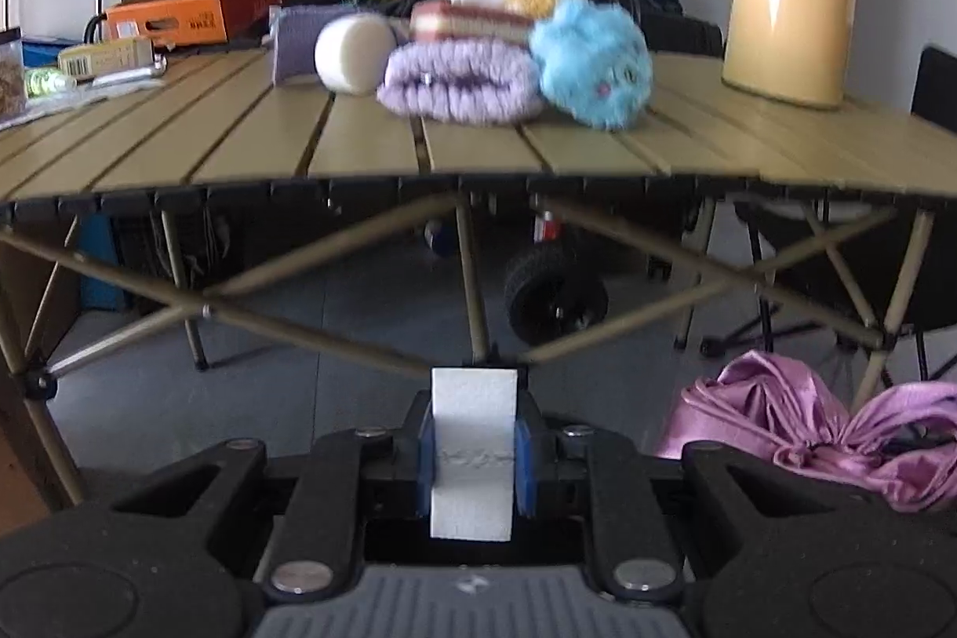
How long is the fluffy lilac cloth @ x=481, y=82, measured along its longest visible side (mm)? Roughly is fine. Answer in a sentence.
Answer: Measured along its longest side, the fluffy lilac cloth @ x=481, y=82 is about 95 millimeters.
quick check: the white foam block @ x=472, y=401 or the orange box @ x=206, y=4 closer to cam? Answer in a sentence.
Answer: Of the white foam block @ x=472, y=401 and the orange box @ x=206, y=4, the camera is closer to the white foam block.
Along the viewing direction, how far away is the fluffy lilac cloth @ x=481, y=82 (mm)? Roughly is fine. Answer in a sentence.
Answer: The estimated depth of the fluffy lilac cloth @ x=481, y=82 from the camera is 346 millimeters.
